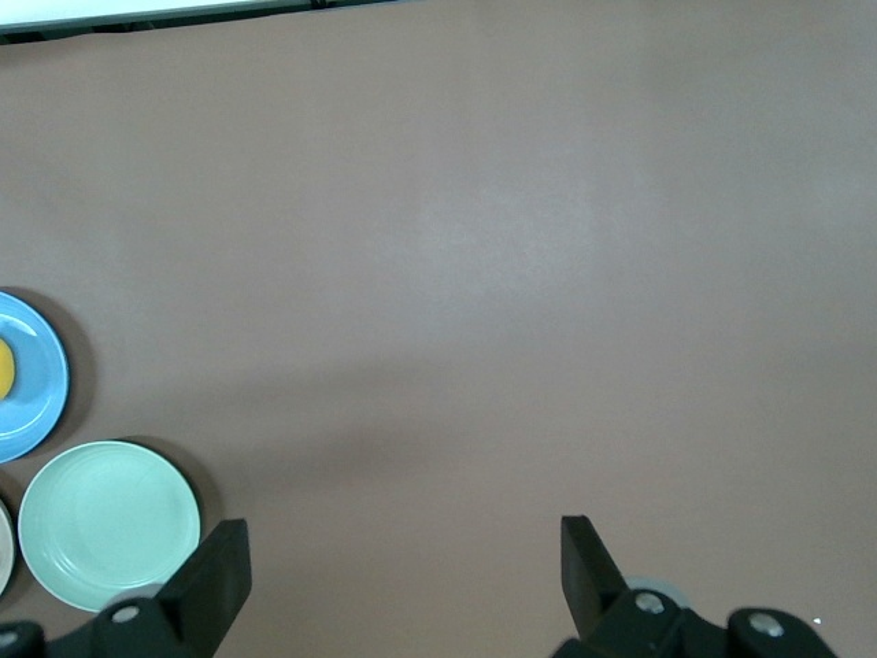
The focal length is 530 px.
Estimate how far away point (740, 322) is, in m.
0.625
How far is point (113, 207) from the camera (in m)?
0.592
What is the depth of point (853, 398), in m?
0.636
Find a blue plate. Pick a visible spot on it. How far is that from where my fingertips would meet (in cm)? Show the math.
Where the fingertips would meet: pixel (406, 524), depth ≈ 16.4 cm
Blue plate: pixel (40, 381), depth ≈ 59.0 cm
Forward = object depth - fingertip depth = 59.0 - 16.4 = 42.6 cm
Right of the fingertips ≈ -44.0 cm
Down from the fingertips ≈ -0.3 cm
Distance = √(forward² + right² + down²) = √(42.6² + (-44.0)² + (-0.3)²) = 61.2 cm
